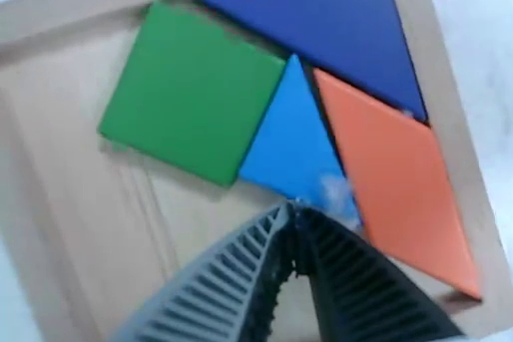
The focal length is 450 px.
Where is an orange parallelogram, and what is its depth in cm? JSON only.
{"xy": [400, 185], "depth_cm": 11.1}
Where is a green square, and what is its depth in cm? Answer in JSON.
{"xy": [189, 96], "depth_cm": 10.7}
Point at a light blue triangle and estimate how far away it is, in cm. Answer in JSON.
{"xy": [295, 145], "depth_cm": 10.9}
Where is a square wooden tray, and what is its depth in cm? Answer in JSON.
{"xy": [441, 96], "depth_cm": 11.0}
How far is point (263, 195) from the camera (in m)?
0.114
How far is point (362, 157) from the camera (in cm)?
10.9
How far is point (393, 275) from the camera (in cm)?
9.6
